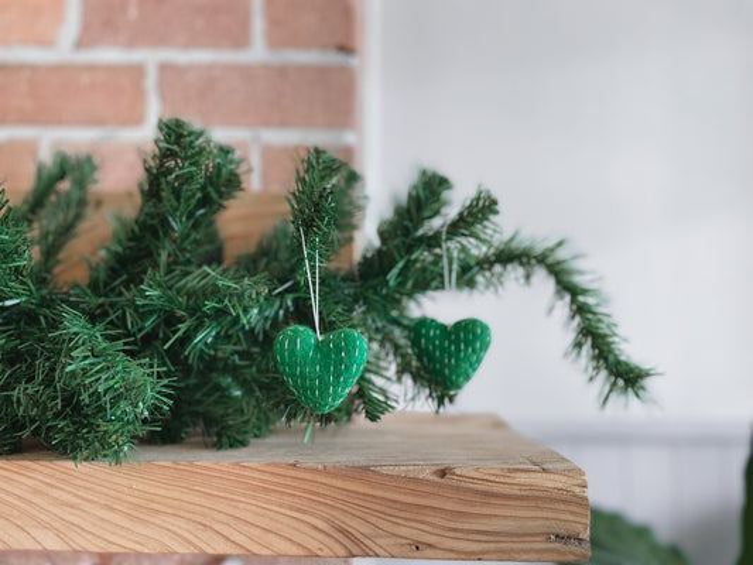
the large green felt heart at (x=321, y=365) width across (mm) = 56
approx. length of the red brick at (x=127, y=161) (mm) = 217
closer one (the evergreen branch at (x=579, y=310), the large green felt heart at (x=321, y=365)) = large green felt heart
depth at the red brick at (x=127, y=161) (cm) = 111
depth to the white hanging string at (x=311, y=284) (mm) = 717
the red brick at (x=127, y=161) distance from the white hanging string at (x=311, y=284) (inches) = 19
